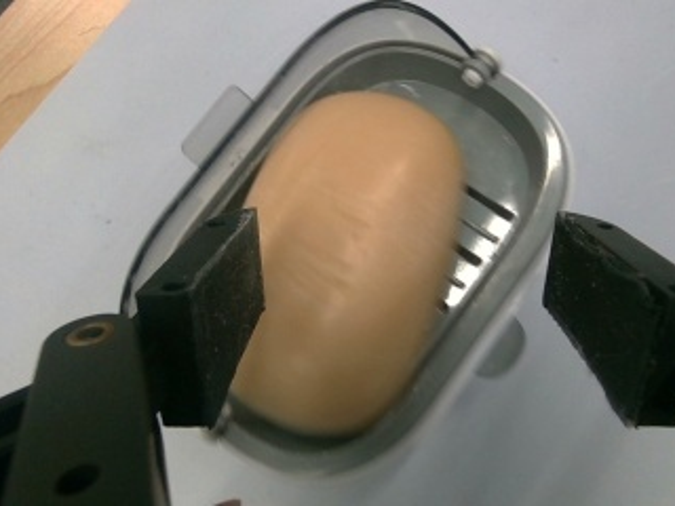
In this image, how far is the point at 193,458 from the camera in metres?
0.172

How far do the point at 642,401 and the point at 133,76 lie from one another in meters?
0.207

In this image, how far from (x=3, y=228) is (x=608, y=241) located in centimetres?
21.4

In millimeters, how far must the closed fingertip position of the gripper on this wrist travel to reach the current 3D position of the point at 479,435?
96

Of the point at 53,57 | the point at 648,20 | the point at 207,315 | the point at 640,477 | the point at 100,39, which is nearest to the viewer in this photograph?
the point at 207,315

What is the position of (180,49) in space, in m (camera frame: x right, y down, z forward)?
(-0.065, -0.084, 0.195)

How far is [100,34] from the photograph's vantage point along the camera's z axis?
200 mm

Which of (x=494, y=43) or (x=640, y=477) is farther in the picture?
(x=494, y=43)

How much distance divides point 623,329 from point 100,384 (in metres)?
0.081

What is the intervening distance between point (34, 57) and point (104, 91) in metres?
0.057

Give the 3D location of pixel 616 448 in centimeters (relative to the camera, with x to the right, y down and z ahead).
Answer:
(10.0, 7.0, 15.5)

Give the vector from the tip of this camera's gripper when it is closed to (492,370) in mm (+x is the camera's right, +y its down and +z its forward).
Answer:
(43, 47, 56)

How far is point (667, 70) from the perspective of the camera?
17.1 cm

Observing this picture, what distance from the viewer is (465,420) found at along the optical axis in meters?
0.162

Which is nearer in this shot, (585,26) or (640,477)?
(640,477)

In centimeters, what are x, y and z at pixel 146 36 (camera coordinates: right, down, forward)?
(-7.9, -9.0, 19.7)

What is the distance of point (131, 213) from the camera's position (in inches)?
7.36

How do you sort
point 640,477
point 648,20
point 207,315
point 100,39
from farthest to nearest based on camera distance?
1. point 100,39
2. point 648,20
3. point 640,477
4. point 207,315

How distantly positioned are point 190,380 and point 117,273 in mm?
126

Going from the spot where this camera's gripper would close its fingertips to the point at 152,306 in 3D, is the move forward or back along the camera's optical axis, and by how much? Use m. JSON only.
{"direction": "back", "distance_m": 0.035}

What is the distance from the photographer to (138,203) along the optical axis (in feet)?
0.615

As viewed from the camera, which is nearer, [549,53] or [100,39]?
[549,53]

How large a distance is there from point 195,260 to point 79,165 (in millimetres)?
140

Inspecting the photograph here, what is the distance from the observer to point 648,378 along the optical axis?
2.72 inches

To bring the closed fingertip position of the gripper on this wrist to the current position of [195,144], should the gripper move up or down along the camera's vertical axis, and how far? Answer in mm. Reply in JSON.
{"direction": "up", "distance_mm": 39}

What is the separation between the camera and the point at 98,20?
215 millimetres

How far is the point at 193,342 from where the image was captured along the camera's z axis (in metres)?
0.074
